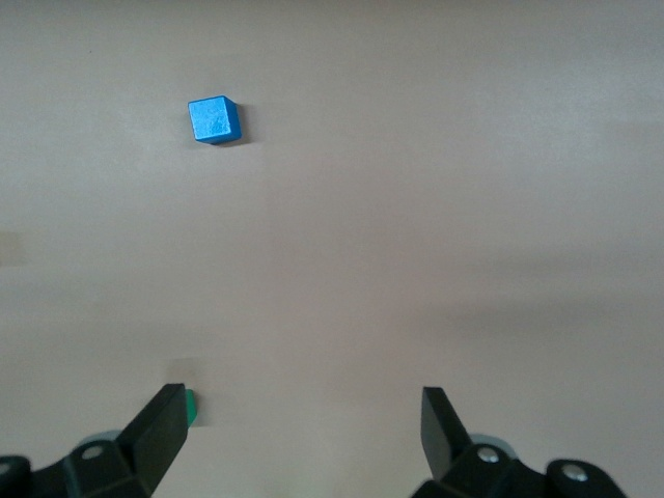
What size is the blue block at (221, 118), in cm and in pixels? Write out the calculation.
Real size ≈ 5.8 cm
Endpoints: (192, 124), (237, 115)
Apparent size = √((237 − 192)² + (124 − 115)²) = 46 px
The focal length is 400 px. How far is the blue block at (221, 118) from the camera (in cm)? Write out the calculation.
Depth = focal length × real size ÷ apparent size = 400 × 5.8 ÷ 46 = 50.4 cm
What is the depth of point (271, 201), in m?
0.571
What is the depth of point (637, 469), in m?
0.628
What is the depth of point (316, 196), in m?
0.567
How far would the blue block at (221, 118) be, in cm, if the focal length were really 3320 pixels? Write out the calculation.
Depth = focal length × real size ÷ apparent size = 3320 × 5.8 ÷ 46 = 418.6 cm
